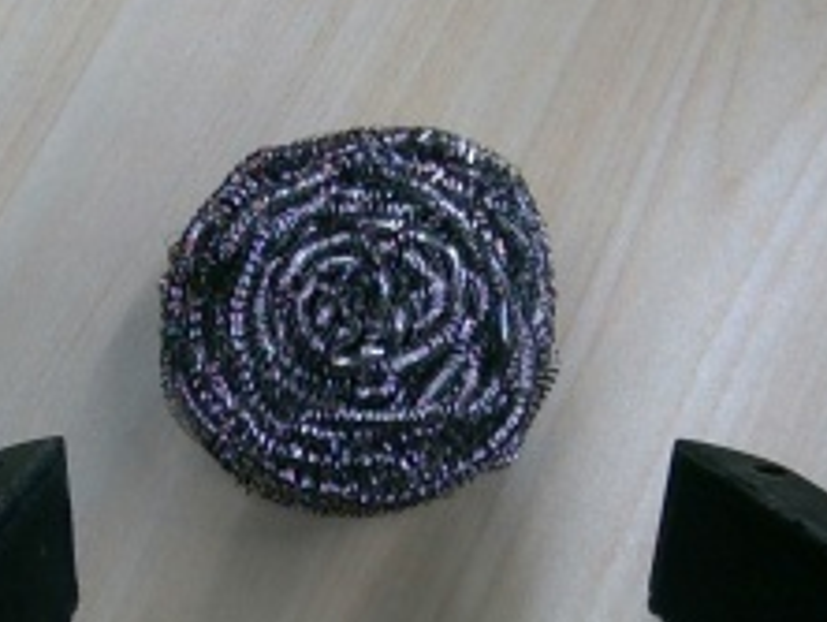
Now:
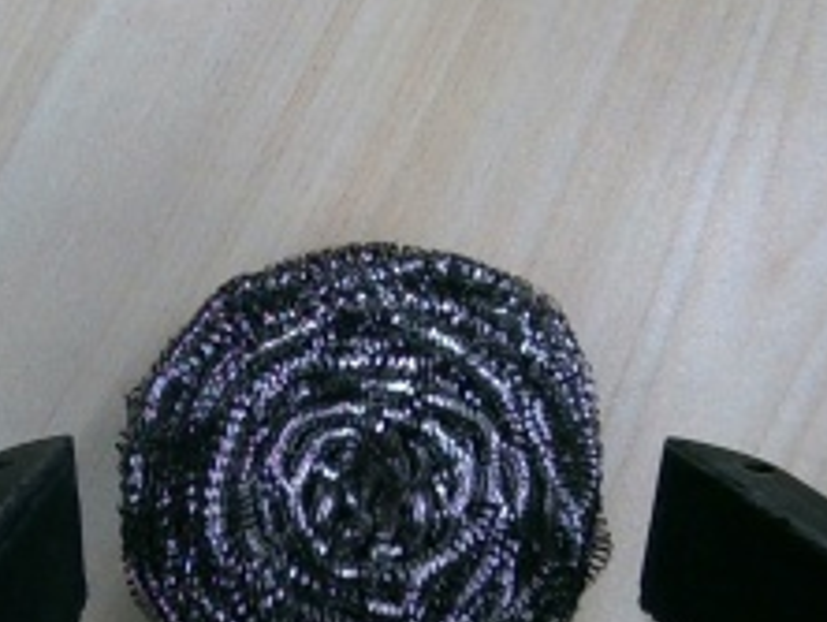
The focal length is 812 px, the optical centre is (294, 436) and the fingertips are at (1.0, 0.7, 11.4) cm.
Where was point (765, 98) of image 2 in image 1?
[719, 49]
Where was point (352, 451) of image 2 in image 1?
[349, 273]
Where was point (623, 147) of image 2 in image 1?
[595, 86]
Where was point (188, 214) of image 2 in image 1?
[223, 135]
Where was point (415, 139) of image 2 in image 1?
[417, 77]
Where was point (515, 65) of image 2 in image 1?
[504, 17]
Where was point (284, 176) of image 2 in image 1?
[306, 105]
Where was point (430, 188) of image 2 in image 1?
[428, 116]
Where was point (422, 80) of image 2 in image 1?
[424, 29]
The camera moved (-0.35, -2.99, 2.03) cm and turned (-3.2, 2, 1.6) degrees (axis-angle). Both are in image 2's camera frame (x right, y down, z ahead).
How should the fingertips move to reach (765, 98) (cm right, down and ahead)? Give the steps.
In image 1: (719, 49)
Lens distortion: small
Corrected for the turn = (719, 49) rotated by (3.2, -2, -1.6) degrees = (684, -12)
Disparity in y = -12 − 98 = -110 px
Pixels from centre = -12 − 436 = -448 px
Depth = (focal length × move down − pixels from centre × move ahead) ÷ disparity = (812 × (-2.99) − (-448) × 2.03) ÷ (-110) = (-2427.88 − (-909.44)) ÷ (-110) = -1518.44 ÷ (-110) = 13.8 cm
Right of the camera = (x − centre x) × depth ÷ focal length = (765 − 294) × 13.8 ÷ 812 = 8.0 cm
Down from the camera = (y − centre y) × depth ÷ focal length = (98 − 436) × 13.8 ÷ 812 = -5.7 cm
From the fingertips = (right, down, depth) − fingertips = (8.0, -5.7, 13.8) − (1.0, 0.7, 11.4) = (7.0, -6.4, 2.4) cm
Between the fingers? no
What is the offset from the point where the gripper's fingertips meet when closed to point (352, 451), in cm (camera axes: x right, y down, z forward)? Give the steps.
In image 1: (349, 273)
Lens distortion: small
Corrected for the turn = (349, 273) rotated by (3.2, -2, -1.6) degrees = (316, 224)
Disparity in y = 224 − 451 = -227 px
Pixels from centre = 224 − 436 = -212 px
Depth = (focal length × move down − pixels from centre × move ahead) ÷ disparity = (812 × (-2.99) − (-212) × 2.03) ÷ (-227) = (-2427.88 − (-430.36)) ÷ (-227) = -1997.52 ÷ (-227) = 8.8 cm
Right of the camera = (x − centre x) × depth ÷ focal length = (352 − 294) × 8.8 ÷ 812 = 0.6 cm
Down from the camera = (y − centre y) × depth ÷ focal length = (451 − 436) × 8.8 ÷ 812 = 0.2 cm
From the fingertips = (right, down, depth) − fingertips = (0.6, 0.2, 8.8) − (1.0, 0.7, 11.4) = (-0.4, -0.5, -2.6) cm
Between the fingers? maybe
